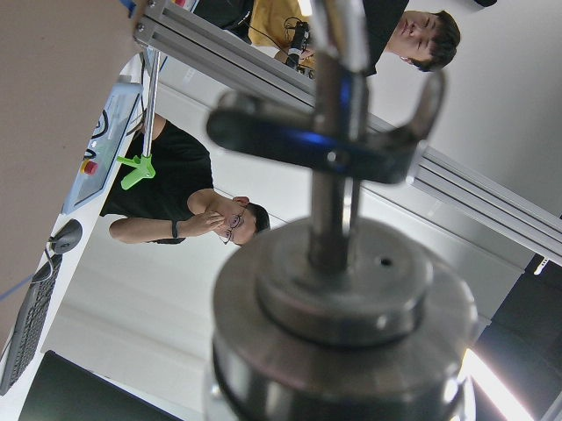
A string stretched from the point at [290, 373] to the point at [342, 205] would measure 5.6 cm.
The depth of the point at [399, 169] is 13.9 cm.
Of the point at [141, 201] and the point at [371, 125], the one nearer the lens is the point at [371, 125].
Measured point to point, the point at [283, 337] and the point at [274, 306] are 1.0 cm apart.
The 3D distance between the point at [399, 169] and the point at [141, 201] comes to 152.1 cm.
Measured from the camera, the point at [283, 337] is 13.4 cm away.
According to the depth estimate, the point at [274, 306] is 13.8 cm from the camera.
